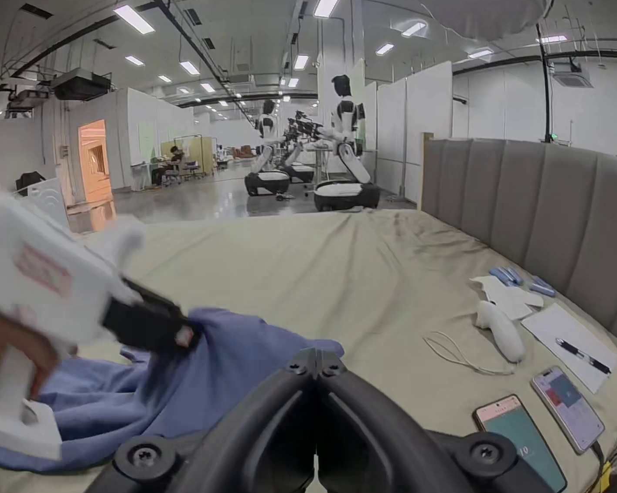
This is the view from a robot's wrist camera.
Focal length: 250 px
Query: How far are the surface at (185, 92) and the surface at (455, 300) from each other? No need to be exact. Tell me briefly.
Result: Roughly 9.09 m.
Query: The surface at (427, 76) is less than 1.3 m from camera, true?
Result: No.
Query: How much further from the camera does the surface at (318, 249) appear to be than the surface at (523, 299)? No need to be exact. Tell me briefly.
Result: by 0.32 m
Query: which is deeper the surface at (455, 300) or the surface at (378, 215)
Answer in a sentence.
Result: The surface at (378, 215) sits farther back.
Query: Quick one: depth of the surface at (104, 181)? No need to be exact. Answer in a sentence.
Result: The depth is 5.78 m.
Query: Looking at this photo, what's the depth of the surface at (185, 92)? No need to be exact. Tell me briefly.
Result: 6.52 m or so.
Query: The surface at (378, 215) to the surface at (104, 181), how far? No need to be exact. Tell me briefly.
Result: Around 8.29 m, point to point.
